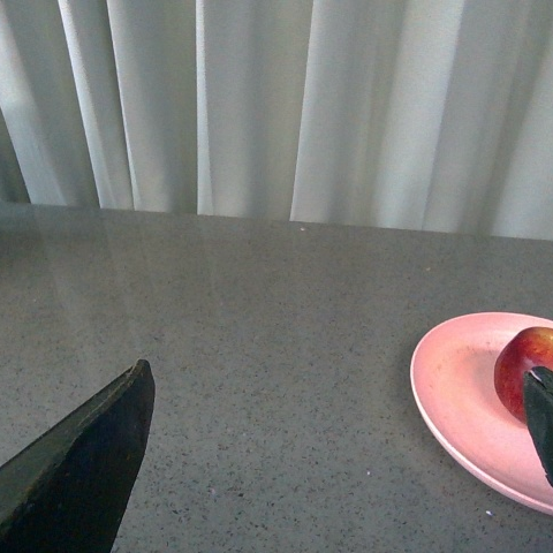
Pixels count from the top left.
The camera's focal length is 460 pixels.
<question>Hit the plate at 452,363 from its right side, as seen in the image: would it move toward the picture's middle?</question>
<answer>yes</answer>
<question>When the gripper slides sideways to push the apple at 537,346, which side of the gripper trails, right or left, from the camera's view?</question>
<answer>left</answer>
